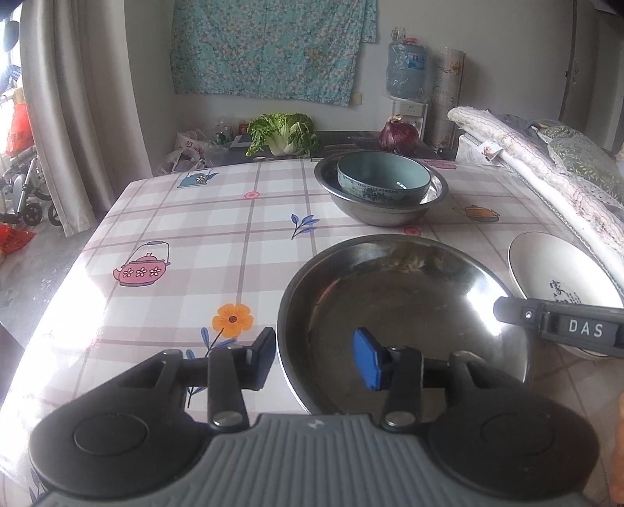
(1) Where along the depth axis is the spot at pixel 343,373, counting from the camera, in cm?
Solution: 19.5 cm
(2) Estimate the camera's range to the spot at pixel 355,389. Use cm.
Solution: 18.7 cm
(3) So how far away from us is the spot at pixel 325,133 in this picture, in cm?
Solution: 75.7 cm
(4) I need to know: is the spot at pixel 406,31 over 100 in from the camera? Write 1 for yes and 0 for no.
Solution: 0
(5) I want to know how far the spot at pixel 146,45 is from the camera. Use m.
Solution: 1.078 m
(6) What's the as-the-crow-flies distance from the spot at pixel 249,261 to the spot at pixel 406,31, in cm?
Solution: 199.4 cm
